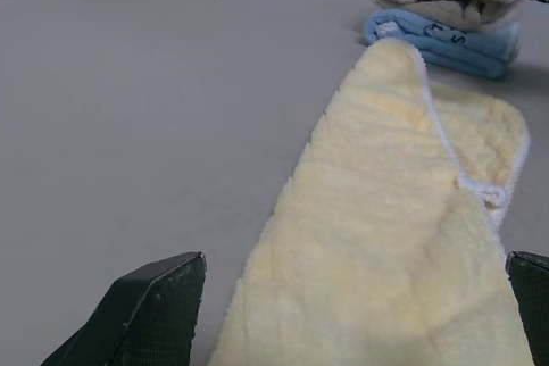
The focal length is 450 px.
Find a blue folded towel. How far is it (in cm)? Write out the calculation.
Position in the image: (450, 42)
Edges: (365, 32), (516, 53)
Size in pixels = sqrt((516 - 365)**2 + (53 - 32)**2) = 152 px
Actual size ~ 15.6 cm
Depth = focal length * actual size / size in pixels = 450 * 15.6 / 152 = 46.2 cm
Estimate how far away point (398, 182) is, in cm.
26.2
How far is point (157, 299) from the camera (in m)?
0.075
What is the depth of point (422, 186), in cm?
26.2
